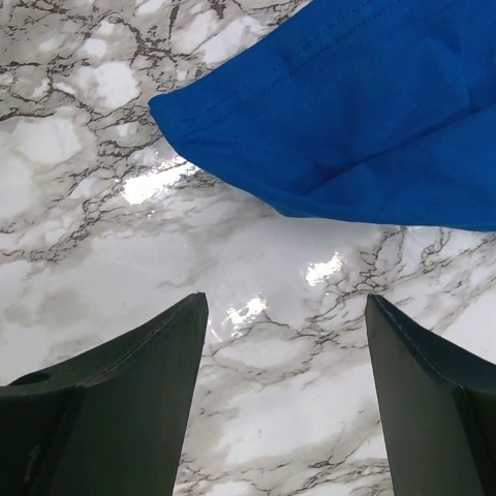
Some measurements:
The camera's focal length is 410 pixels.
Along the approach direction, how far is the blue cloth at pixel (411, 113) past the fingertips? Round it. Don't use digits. ten centimetres
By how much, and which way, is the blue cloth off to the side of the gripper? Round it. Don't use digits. right by six centimetres
